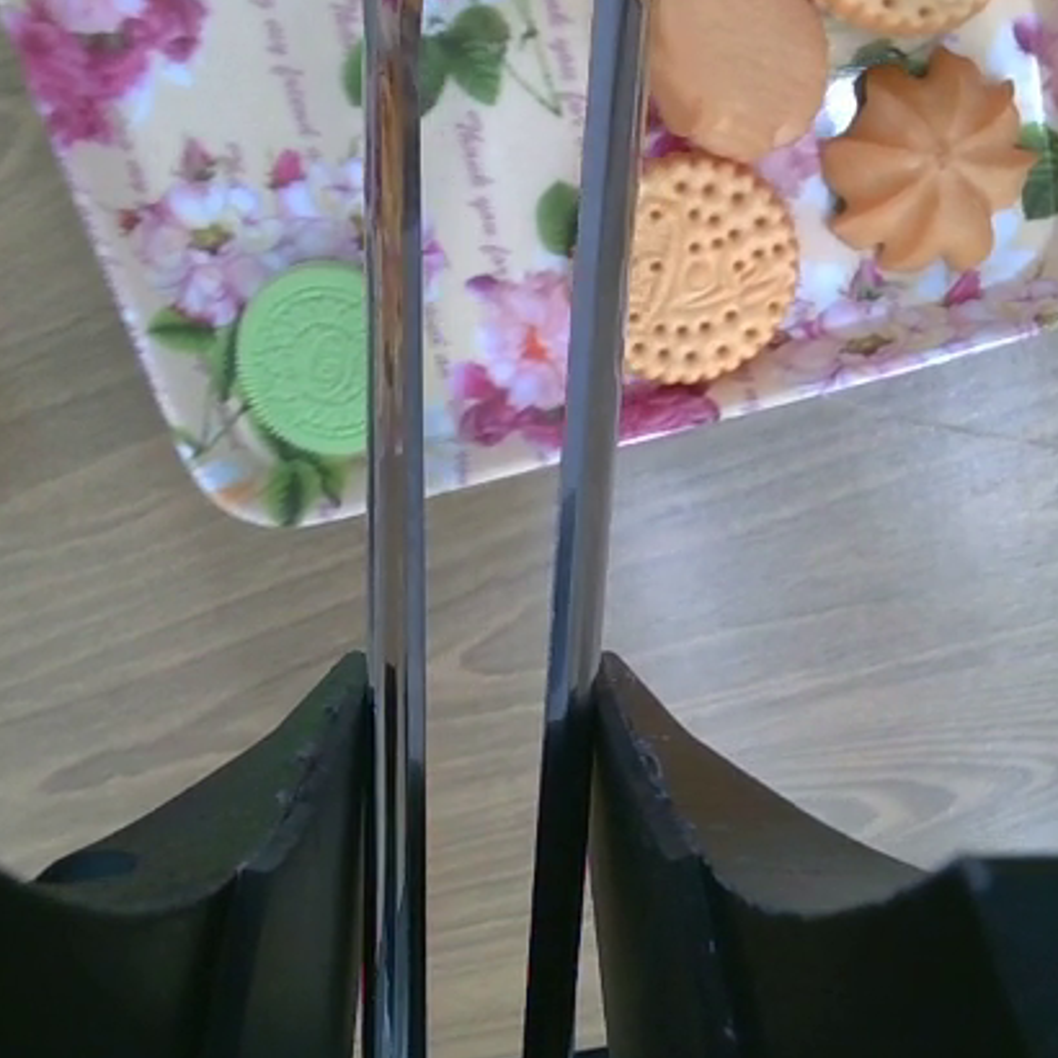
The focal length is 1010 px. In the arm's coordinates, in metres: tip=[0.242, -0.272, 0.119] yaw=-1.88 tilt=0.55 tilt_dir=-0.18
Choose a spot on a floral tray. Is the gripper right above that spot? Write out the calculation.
Floral tray: at (189, 58)
Spot straight below the gripper: (522, 485)
Gap right in the picture ≈ -0.073 m
Gap up in the picture ≈ 0.096 m
Picture right, in the arm's axes = (cos(yaw), sin(yaw)) = (cos(-1.88), sin(-1.88)) = (-0.304, -0.953)
Picture up, in the arm's axes = (-sin(yaw), cos(yaw)) = (0.953, -0.304)
Move = gap right × picture right + gap up × picture up = -0.073 × (-0.304, -0.953) + 0.096 × (0.953, -0.304) = (0.114, 0.040) m
Target = tip + move = (0.242, -0.272) + (0.114, 0.040) = (0.356, -0.232) m
Distance to move = √(0.114² + 0.040²) = 0.121 m
Lined up (within 0.02 m)? 0.121 ≥ 0.02, so no
